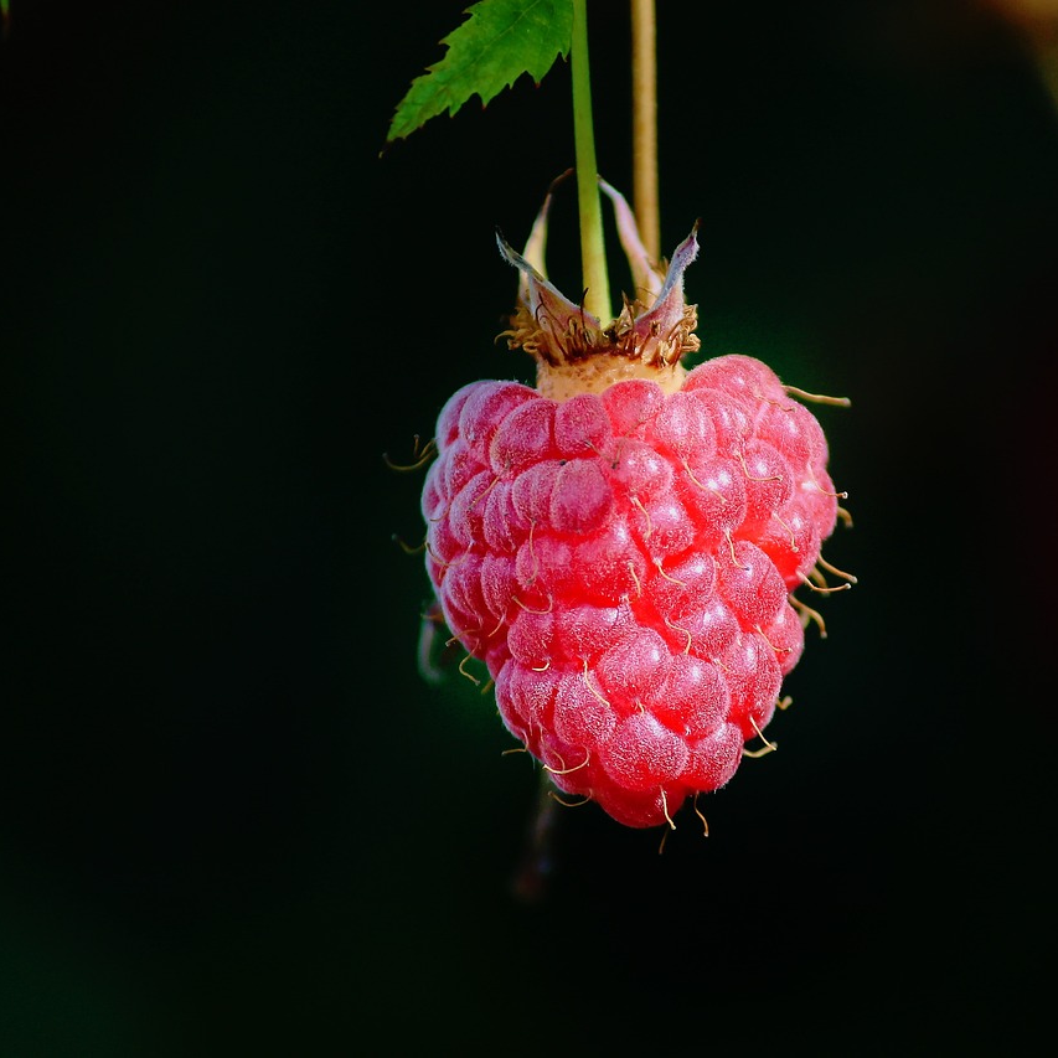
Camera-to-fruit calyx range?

about 3.4 inches

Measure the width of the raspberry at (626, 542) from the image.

about 0.8 inches

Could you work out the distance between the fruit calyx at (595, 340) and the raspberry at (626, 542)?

about 0.4 inches

